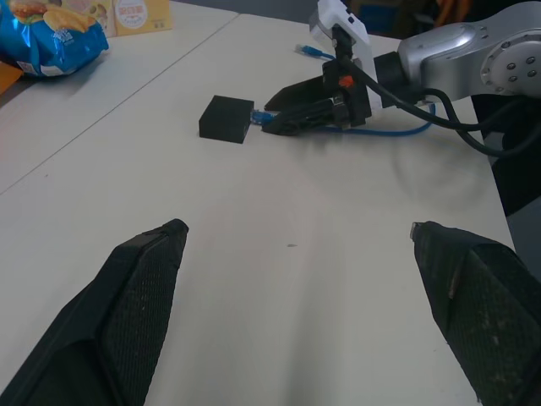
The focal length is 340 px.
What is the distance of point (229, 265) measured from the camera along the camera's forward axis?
0.22 m

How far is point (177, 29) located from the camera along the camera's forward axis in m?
0.51

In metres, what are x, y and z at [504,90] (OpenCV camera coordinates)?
(0.199, -0.097, 0.280)

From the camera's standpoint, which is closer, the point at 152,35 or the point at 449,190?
the point at 449,190

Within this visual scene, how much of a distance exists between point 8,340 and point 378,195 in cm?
26.6

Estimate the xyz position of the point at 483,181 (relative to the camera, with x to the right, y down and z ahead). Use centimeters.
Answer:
(20.0, -2.2, 30.9)

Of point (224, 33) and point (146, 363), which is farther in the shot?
point (224, 33)

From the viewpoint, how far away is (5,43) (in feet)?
1.13

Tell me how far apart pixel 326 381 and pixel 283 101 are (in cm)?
26.5

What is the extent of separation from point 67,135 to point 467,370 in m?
0.34

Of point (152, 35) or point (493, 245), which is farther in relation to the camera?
point (152, 35)

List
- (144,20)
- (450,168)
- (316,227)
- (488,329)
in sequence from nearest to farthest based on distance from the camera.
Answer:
(488,329), (316,227), (450,168), (144,20)

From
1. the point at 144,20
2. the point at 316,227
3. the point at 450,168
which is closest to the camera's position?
the point at 316,227

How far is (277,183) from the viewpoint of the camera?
0.919 ft

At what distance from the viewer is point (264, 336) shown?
18.7 centimetres

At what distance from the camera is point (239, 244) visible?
232 mm

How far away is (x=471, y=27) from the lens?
27.8 centimetres

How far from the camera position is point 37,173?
0.27m

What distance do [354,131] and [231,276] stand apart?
20.9cm

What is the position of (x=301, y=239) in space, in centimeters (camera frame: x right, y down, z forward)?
(2.2, 2.5, 23.9)

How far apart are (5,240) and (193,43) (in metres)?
0.37

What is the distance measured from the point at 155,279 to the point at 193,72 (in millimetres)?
381

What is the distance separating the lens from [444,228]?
0.293 ft
